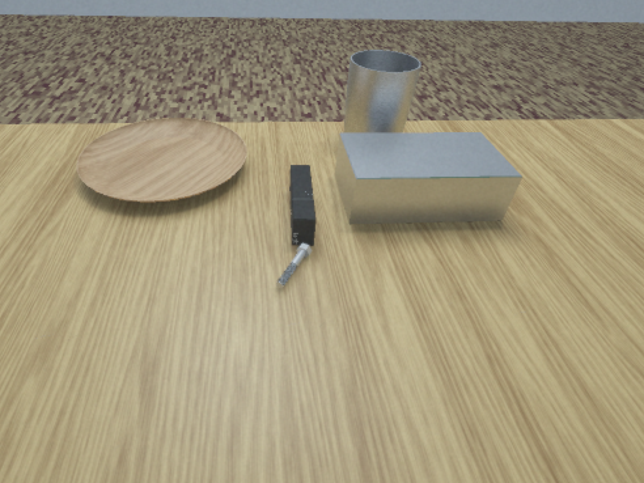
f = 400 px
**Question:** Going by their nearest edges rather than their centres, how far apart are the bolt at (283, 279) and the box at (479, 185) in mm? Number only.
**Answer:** 50

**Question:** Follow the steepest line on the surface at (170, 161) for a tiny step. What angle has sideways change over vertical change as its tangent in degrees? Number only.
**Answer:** 90

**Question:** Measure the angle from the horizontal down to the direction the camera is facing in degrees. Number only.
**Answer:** 41

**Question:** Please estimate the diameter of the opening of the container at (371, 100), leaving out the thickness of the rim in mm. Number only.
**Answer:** 64

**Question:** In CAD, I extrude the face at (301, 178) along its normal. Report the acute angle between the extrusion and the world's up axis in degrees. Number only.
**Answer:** 0

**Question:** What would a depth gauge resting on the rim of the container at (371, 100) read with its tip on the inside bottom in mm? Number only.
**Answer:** 83

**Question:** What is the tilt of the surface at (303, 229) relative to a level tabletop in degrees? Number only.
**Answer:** 90

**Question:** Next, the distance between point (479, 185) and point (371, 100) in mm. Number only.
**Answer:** 132

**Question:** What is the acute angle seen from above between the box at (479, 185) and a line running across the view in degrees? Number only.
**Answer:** 8

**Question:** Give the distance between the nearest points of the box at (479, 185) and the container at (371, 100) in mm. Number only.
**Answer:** 32

